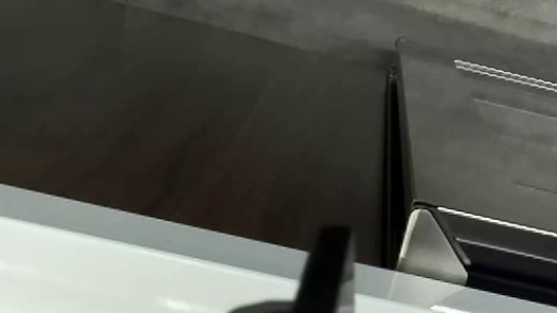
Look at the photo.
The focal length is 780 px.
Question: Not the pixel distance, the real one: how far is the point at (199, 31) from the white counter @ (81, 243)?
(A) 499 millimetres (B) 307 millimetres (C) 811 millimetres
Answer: C

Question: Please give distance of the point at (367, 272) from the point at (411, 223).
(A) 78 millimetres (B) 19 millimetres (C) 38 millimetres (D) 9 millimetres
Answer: C

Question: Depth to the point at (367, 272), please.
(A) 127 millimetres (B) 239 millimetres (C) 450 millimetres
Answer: C

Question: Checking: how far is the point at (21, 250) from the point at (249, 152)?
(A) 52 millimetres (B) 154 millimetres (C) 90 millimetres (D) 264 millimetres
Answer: D

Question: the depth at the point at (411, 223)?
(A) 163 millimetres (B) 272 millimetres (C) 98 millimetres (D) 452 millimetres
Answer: D

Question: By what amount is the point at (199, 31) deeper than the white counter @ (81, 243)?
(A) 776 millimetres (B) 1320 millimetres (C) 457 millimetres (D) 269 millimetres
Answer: A

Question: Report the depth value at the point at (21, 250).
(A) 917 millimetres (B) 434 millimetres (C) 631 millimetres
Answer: B

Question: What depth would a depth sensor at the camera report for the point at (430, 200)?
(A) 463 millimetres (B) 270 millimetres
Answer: A

